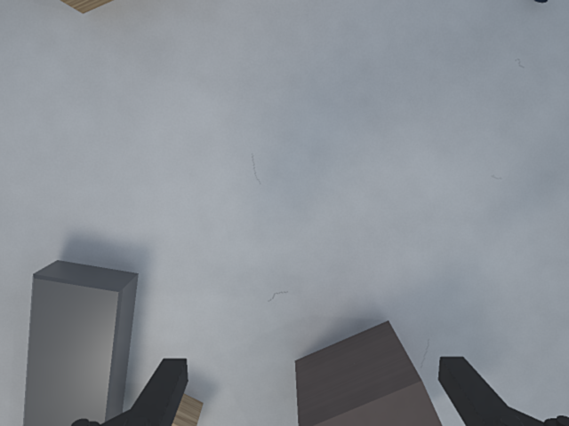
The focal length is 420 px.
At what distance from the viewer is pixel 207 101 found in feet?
0.667

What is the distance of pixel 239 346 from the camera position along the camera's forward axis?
0.748ft

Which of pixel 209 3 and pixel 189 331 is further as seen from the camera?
pixel 189 331

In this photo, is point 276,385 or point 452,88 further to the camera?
point 276,385

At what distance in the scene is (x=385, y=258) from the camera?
219 mm

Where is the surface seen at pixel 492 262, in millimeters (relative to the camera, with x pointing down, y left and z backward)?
(26, -109, -219)

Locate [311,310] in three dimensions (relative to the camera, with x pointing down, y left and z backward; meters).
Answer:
(0.052, -0.014, -0.224)

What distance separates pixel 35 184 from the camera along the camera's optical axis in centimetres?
21.1

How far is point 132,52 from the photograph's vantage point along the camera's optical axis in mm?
199

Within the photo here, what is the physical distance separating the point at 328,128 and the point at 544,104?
106 millimetres

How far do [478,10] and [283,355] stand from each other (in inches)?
7.80

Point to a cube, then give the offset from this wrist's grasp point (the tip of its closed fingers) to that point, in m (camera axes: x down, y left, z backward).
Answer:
(363, 384), offset (0.019, -0.024, -0.033)

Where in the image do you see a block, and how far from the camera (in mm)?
[78, 343], 201 mm

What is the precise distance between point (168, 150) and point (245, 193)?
44mm

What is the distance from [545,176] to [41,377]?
0.268 metres

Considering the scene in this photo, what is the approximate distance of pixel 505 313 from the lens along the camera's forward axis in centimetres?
22.5

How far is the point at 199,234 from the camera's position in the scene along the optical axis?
21.6 centimetres

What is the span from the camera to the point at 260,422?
0.778 ft
